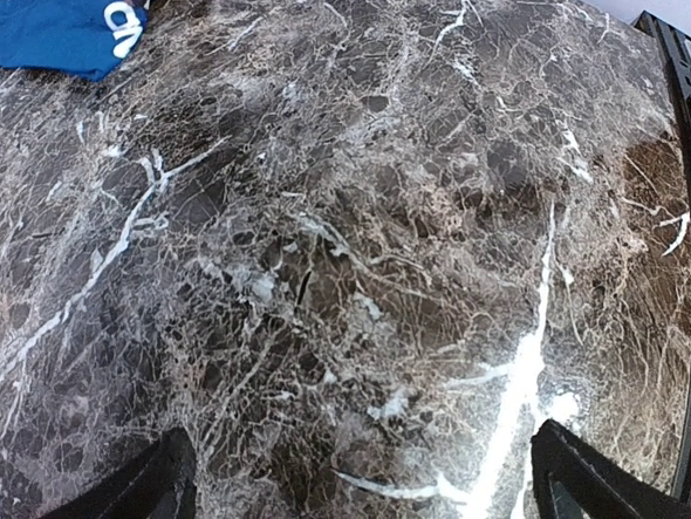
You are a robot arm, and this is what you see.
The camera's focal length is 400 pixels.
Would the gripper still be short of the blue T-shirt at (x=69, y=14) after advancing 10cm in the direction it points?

yep

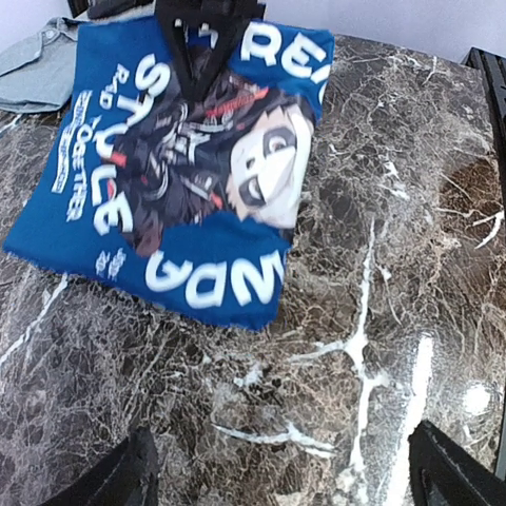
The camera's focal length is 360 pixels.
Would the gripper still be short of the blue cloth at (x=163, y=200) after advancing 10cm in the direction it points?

yep

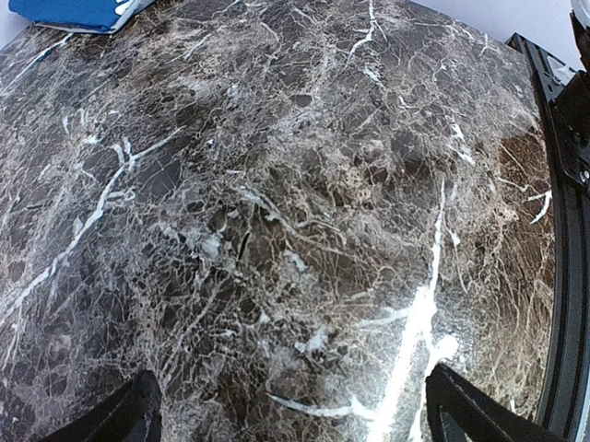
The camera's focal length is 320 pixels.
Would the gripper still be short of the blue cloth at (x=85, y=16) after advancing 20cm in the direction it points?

yep

